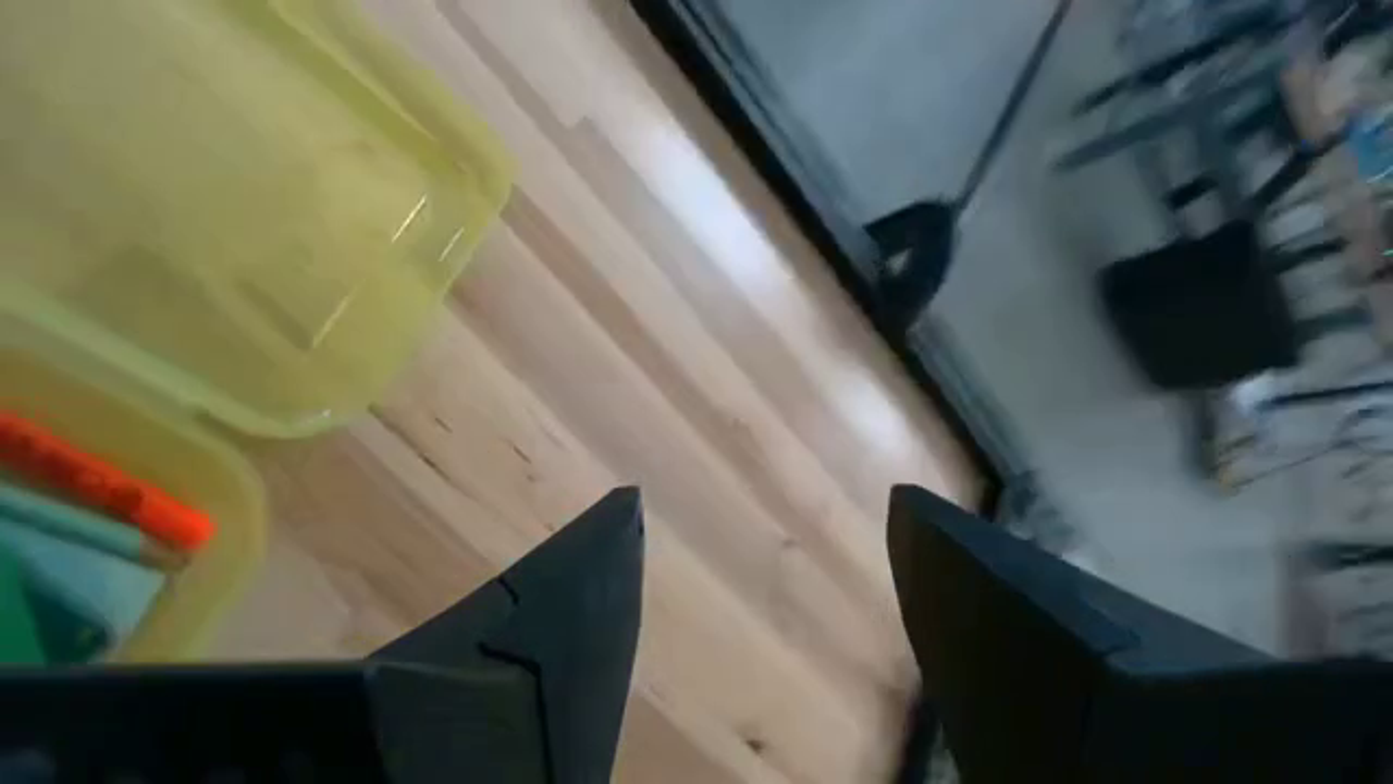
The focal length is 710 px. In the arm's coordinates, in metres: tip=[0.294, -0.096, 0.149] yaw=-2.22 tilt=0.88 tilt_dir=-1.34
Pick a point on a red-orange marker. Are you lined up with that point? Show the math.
Red-orange marker: at (46, 460)
Going straight down, the gripper lands at: (441, 553)
Error right in the picture: about -0.102 m
Error up in the picture: about 0.018 m
Picture right, in the arm's axes = (cos(yaw), sin(yaw)) = (cos(-2.22), sin(-2.22)) = (-0.605, -0.797)
Picture up, in the arm's axes = (-sin(yaw), cos(yaw)) = (0.797, -0.605)
Move = error right * picture right + error up * picture up = -0.102 * (-0.605, -0.797) + 0.018 * (0.797, -0.605) = (0.076, 0.070) m
Target = tip + move = (0.294, -0.096) + (0.076, 0.070) = (0.370, -0.026) m
Length of the move = sqrt(0.076^2 + 0.070^2) = 0.103 m
Lined up (within 0.02 m)? 0.103 >= 0.02, so no
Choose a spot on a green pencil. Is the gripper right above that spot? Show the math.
Green pencil: at (70, 523)
Going straight down, the gripper lands at: (441, 553)
Error right in the picture: about -0.094 m
Error up in the picture: about 0.004 m
Picture right, in the arm's axes = (cos(yaw), sin(yaw)) = (cos(-2.22), sin(-2.22)) = (-0.605, -0.797)
Picture up, in the arm's axes = (-sin(yaw), cos(yaw)) = (0.797, -0.605)
Move = error right * picture right + error up * picture up = -0.094 * (-0.605, -0.797) + 0.004 * (0.797, -0.605) = (0.060, 0.072) m
Target = tip + move = (0.294, -0.096) + (0.060, 0.072) = (0.354, -0.024) m
Length of the move = sqrt(0.060^2 + 0.072^2) = 0.094 m
Lined up (within 0.02 m)? 0.094 >= 0.02, so no
